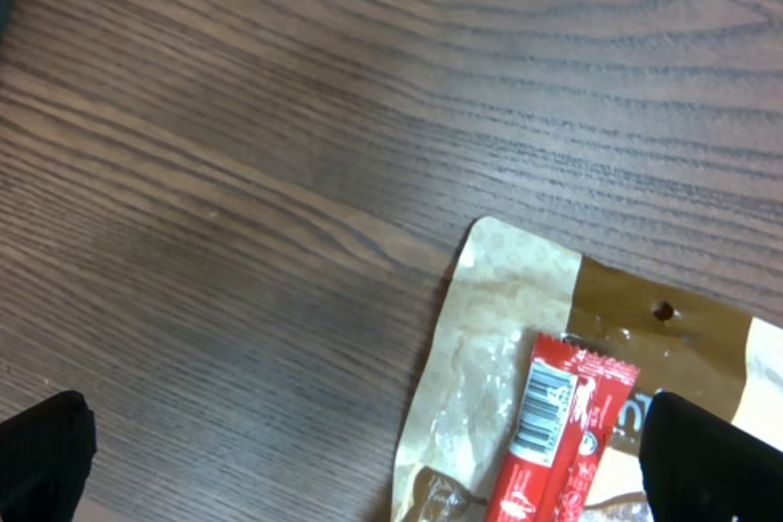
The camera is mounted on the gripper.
Is it false that the red packet at (580, 381) sits left of the photo's centre?
A. yes
B. no
A.
If the camera turned toward the brown snack pouch at (713, 356) and badly overshot, from which edge of the view would the brown snack pouch at (713, 356) leave, left or right?
A. right
B. left
B.
To place a caption next to the red packet at (580, 381) outside the gap between the red packet at (580, 381) and the gripper, should it sit to the left or right of the red packet at (580, 381)?
A. left
B. right
B.
